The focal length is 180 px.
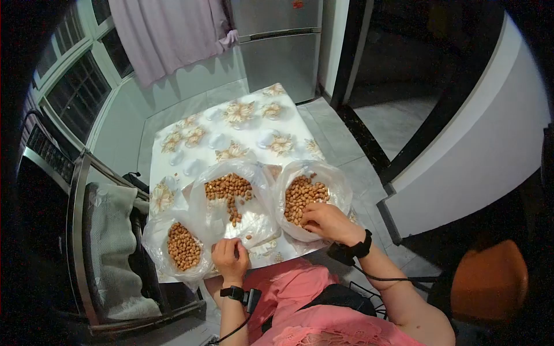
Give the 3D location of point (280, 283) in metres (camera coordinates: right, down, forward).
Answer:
(-0.019, 0.352, 0.464)

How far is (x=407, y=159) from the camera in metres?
0.824

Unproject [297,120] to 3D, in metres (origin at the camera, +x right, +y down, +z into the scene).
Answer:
(0.036, -0.169, 0.597)

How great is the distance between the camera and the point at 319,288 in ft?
1.467

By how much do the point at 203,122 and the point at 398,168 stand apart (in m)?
1.044

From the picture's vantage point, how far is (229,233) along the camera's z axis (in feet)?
1.386

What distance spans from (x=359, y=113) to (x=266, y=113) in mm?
1043

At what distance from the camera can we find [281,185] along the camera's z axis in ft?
1.290

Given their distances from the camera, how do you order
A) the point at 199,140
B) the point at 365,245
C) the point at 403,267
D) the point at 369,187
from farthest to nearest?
the point at 369,187 > the point at 403,267 > the point at 199,140 > the point at 365,245

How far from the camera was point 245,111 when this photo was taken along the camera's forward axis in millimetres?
629

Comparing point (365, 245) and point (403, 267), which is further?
point (403, 267)

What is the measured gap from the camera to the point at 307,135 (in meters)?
0.568

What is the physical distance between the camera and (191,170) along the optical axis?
1.687 feet

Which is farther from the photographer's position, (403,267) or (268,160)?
(403,267)

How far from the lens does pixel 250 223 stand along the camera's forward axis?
43.4 cm

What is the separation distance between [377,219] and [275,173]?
2.562 ft

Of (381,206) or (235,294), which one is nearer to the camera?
(235,294)

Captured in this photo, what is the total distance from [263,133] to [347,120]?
967 millimetres

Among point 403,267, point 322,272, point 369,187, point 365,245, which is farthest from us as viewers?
point 369,187

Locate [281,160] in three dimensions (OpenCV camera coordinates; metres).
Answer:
(-0.017, -0.026, 0.523)

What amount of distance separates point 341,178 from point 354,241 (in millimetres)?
166

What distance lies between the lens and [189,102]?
55.21 inches

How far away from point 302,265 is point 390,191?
0.763 m
